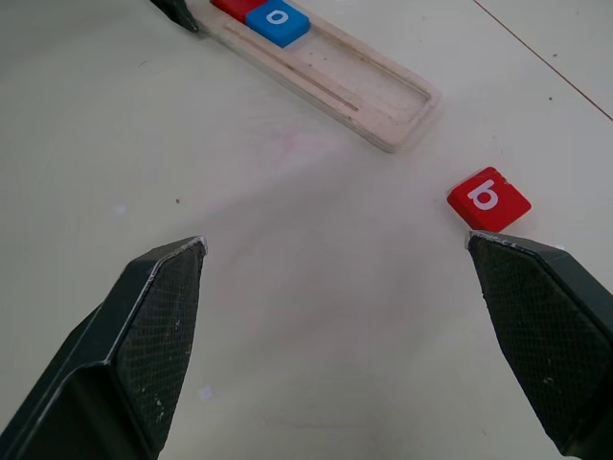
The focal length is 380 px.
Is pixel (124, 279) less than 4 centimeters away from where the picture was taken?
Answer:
Nope
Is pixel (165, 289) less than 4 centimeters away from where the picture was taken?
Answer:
Nope
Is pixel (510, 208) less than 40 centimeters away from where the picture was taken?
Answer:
Yep
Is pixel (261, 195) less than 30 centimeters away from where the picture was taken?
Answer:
Yep
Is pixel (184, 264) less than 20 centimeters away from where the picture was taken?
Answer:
Yep
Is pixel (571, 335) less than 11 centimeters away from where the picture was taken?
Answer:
Yep
